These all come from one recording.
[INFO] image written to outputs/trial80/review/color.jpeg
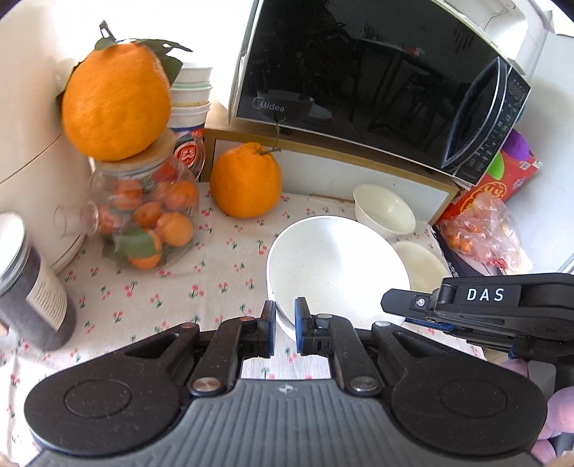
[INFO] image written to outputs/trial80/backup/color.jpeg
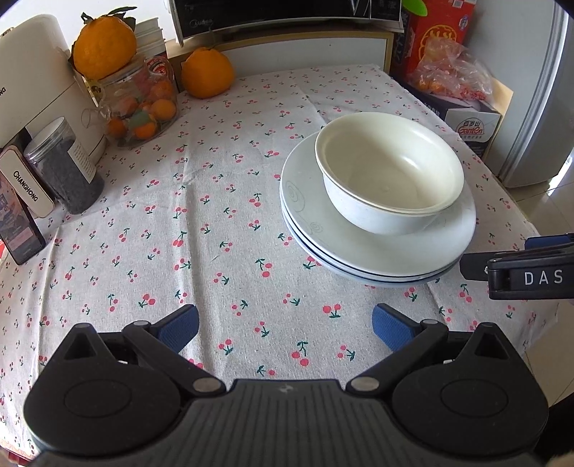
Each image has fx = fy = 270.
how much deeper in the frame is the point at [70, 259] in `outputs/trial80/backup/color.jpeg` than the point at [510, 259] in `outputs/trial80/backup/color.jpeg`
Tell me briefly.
15.1 centimetres farther.
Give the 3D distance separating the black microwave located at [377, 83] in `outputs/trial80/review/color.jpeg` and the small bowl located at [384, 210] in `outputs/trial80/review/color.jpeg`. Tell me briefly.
About 22.1 centimetres apart.
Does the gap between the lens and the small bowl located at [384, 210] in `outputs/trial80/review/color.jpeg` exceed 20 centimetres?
Yes
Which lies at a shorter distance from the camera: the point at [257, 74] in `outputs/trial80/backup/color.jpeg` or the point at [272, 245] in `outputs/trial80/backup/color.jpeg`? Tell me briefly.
The point at [272, 245] in `outputs/trial80/backup/color.jpeg`, by the look of it.
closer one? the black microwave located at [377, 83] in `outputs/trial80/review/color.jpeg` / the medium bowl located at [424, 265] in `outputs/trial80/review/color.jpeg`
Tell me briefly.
Going with the black microwave.
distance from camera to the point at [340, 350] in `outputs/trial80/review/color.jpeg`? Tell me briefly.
Around 7.7 centimetres.
